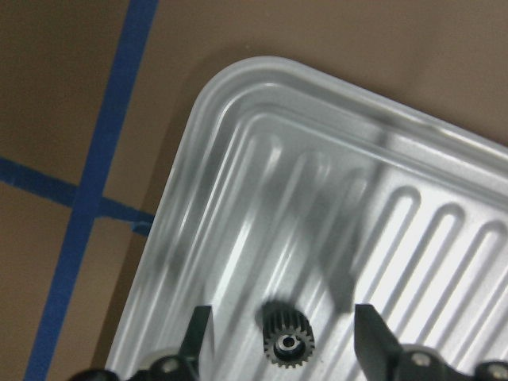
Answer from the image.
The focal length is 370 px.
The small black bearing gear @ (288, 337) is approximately 20 millimetres in width.
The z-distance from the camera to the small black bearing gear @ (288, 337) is 155 millimetres.
